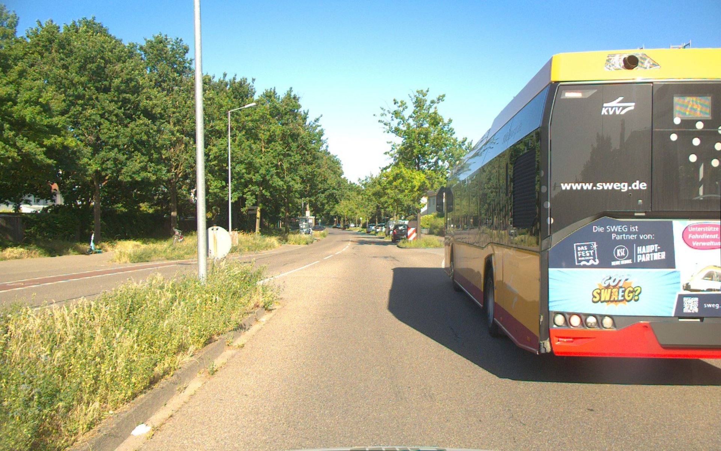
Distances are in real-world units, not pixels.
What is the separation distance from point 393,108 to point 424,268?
22.2m

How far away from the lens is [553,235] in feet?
17.5

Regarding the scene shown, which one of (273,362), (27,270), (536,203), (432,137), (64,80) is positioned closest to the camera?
(536,203)

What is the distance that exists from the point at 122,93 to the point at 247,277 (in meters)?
30.8

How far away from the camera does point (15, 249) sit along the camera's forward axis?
2905cm

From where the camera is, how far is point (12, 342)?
4.51 m

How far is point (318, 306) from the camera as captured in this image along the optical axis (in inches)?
455

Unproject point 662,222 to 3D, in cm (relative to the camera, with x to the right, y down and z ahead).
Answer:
(252, 0, 515)

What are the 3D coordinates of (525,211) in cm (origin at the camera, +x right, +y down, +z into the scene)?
(167, -10, 635)

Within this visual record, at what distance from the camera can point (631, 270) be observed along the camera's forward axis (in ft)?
17.0

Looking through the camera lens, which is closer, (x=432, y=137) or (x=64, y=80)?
(x=64, y=80)

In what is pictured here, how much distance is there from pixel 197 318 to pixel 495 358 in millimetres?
3524

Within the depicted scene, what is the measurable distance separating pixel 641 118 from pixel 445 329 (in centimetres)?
474

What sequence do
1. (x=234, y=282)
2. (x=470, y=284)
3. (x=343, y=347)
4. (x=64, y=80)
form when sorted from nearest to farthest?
(x=343, y=347)
(x=234, y=282)
(x=470, y=284)
(x=64, y=80)

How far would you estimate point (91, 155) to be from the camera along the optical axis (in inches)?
1355

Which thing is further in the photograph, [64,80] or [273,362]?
[64,80]

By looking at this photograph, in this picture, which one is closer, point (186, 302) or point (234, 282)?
point (186, 302)

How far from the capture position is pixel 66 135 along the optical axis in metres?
28.6

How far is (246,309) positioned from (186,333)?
2434 millimetres

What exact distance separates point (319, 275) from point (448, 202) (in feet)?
15.4

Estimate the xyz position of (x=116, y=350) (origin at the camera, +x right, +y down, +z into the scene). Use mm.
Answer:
(-2219, 1093, 5387)

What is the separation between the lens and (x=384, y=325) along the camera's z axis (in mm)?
9423

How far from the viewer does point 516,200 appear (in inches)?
268
